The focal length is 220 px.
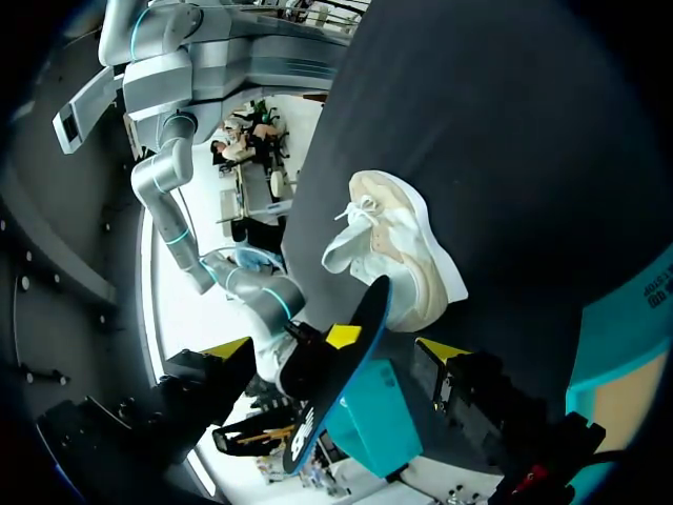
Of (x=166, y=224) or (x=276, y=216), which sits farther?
(x=276, y=216)

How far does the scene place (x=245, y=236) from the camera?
210.3 centimetres

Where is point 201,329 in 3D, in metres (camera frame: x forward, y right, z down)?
(2.696, -1.935, 1.043)

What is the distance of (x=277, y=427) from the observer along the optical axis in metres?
1.841

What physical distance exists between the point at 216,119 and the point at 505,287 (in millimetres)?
906

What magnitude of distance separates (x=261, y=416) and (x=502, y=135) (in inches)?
104.21

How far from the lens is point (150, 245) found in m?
2.640

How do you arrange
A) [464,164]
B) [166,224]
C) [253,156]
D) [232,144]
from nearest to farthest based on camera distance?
1. [464,164]
2. [166,224]
3. [232,144]
4. [253,156]

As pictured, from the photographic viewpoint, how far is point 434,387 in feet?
0.239

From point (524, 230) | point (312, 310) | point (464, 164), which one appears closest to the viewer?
point (524, 230)

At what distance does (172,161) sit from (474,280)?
2.304 ft

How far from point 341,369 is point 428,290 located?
5.54 inches

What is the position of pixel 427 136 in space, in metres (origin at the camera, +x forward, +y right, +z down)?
(0.278, 0.140, -0.184)

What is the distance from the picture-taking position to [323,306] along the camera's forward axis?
80.9 centimetres

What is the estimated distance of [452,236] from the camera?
0.937ft

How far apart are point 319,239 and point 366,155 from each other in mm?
356

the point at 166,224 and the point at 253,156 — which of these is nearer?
the point at 166,224

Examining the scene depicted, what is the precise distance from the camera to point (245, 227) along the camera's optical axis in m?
2.121

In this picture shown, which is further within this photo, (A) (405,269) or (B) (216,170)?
(B) (216,170)

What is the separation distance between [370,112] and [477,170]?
258 mm

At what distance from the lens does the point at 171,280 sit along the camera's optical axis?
9.141 feet

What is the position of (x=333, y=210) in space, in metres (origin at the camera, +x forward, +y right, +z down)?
(0.591, -0.002, -0.127)

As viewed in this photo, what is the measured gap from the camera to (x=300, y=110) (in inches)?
101.13
